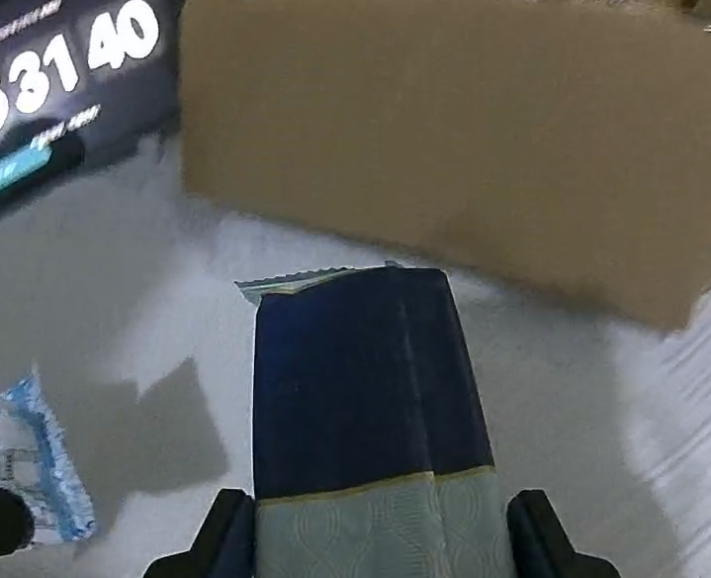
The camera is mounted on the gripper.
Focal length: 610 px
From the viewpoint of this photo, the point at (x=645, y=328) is 0.237 m away.
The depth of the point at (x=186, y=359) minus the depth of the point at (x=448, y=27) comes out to 0.056 m.
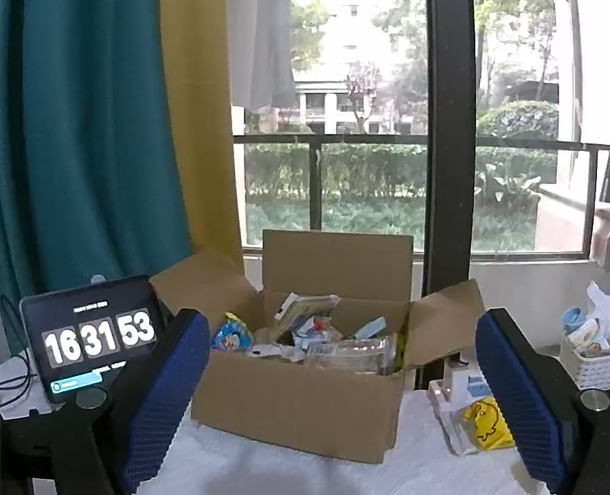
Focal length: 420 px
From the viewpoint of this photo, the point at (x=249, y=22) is 1.351 m away.
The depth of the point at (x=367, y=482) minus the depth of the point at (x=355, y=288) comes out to -0.254 m.
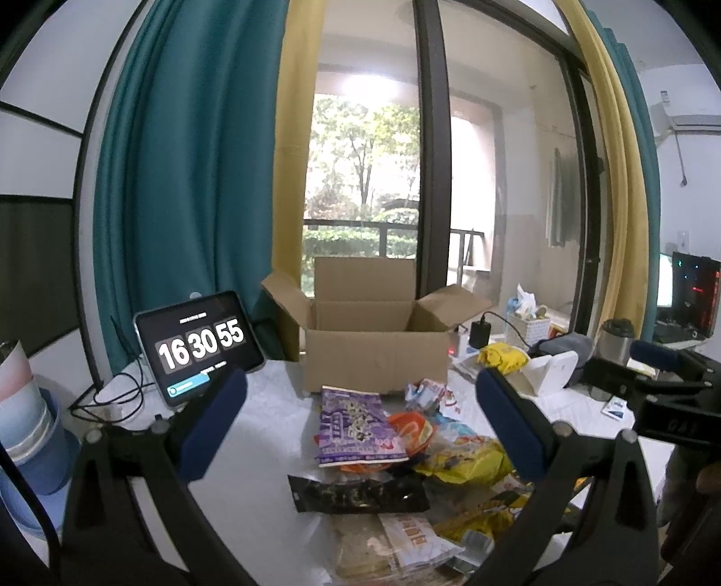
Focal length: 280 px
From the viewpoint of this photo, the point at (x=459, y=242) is 0.797 m away.
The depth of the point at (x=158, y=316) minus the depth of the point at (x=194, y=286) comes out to -0.093 m.
